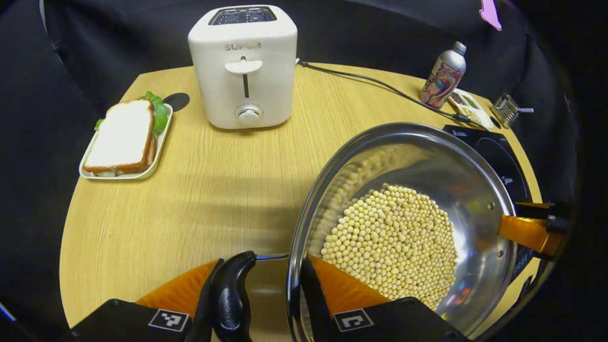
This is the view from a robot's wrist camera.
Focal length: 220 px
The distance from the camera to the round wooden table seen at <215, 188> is 216 mm.
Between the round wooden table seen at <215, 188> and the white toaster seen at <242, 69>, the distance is 141 mm.
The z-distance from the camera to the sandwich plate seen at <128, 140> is 189 mm.
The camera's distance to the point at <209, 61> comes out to 167 mm.
